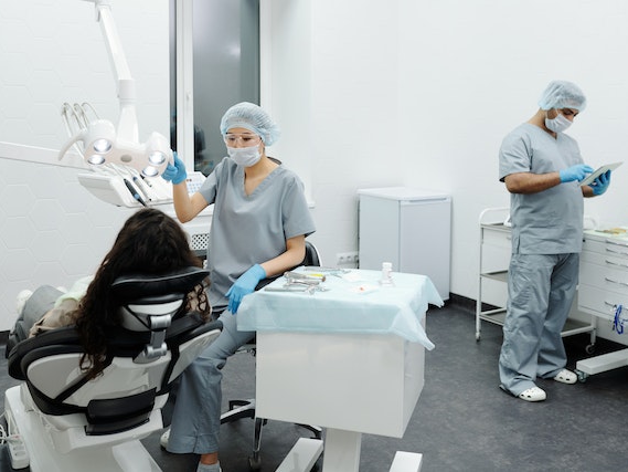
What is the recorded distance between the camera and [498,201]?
4506 mm

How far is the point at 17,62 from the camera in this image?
3.85 meters

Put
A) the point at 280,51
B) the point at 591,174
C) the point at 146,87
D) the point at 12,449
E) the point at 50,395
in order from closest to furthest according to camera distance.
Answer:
the point at 50,395 < the point at 12,449 < the point at 591,174 < the point at 146,87 < the point at 280,51

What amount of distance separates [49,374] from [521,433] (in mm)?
1983

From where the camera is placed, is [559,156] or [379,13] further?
[379,13]

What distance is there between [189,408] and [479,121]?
290 cm

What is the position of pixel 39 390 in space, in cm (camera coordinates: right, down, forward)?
(-72, 40, 189)

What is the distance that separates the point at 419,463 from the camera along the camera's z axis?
8.44 ft

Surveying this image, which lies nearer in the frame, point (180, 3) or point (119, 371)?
point (119, 371)

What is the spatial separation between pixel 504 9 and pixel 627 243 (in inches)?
68.3

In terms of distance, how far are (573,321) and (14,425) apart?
2928 millimetres

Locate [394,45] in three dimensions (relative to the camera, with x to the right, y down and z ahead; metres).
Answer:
(0.57, -1.34, 5.12)

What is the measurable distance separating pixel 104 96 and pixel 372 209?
73.3 inches

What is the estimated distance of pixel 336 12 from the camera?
15.8 ft

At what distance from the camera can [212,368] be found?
2468 millimetres

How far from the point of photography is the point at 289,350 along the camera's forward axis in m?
2.19

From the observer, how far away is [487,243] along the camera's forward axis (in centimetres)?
435

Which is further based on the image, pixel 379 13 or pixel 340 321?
pixel 379 13

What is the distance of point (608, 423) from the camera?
3.10 metres

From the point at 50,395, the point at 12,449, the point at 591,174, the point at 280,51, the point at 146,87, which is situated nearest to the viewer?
the point at 50,395

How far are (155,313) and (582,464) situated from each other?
181 centimetres

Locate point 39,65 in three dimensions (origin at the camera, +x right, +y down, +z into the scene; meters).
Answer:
(-1.48, -0.92, 3.91)

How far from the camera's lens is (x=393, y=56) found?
5.13m
